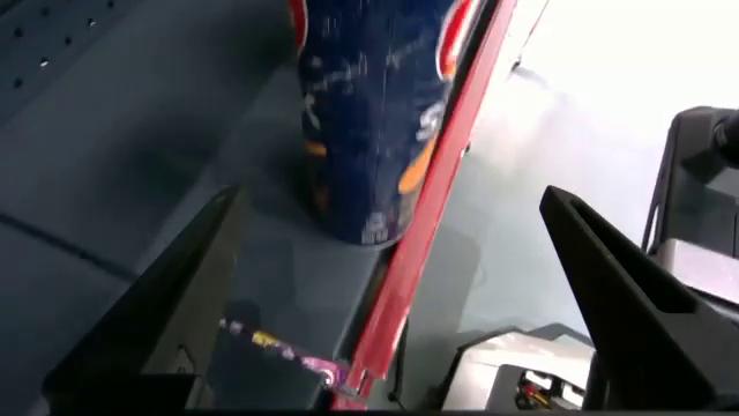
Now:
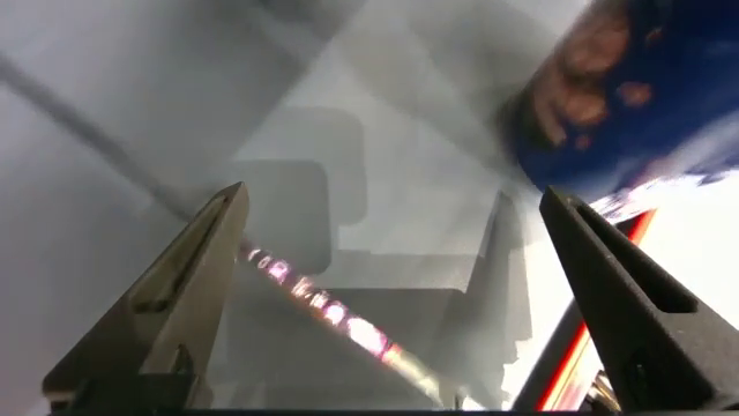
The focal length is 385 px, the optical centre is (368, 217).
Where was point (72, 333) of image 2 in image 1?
[36, 383]
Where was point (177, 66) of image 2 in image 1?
[103, 194]
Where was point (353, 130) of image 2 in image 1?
hidden
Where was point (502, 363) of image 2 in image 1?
[332, 332]
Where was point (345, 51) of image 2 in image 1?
[216, 166]
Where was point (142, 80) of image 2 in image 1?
[78, 206]
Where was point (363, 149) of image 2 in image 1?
hidden
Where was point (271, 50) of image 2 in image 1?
[167, 173]
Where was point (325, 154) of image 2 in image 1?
hidden
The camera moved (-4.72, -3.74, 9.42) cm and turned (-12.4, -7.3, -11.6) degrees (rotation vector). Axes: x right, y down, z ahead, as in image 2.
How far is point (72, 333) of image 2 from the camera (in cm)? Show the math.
Match in image 1: (36, 383)
Lens distortion: small
Corrected for the turn = (36, 383) rotated by (12.4, 7.3, 11.6) degrees = (111, 227)
Shift in y = 227 − 333 = -106 px
Pixels from centre = 227 − 217 = 10 px
Depth = (focal length × move down − pixels from centre × move ahead) / shift = (385 × (-3.74) − 10 × 9.42) / (-106) = (-1439.9 − 94.2) / (-106) = -1534.1 / (-106) = 14.5 cm
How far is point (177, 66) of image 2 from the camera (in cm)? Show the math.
Match in image 1: (103, 194)
Lens distortion: small
Corrected for the turn = (103, 194) rotated by (12.4, 7.3, 11.6) degrees = (176, 66)
Shift in x = 176 − 177 = -1 px, too small to triangulate
Depth by eye ≈ 16.7 cm
